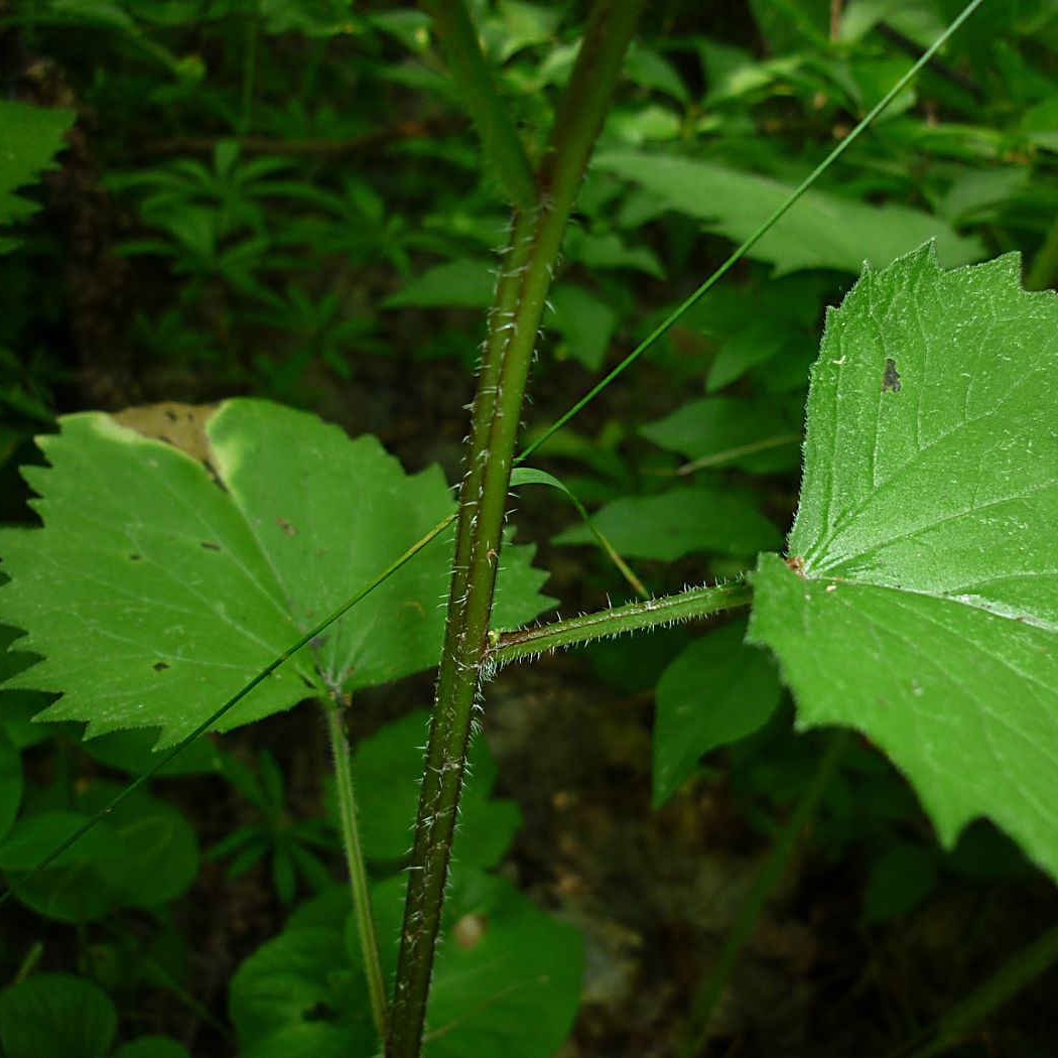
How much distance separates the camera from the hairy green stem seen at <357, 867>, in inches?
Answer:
I'd estimate 7.0 in.
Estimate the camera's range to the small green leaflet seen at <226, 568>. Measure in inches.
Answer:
8.1 in from the camera.
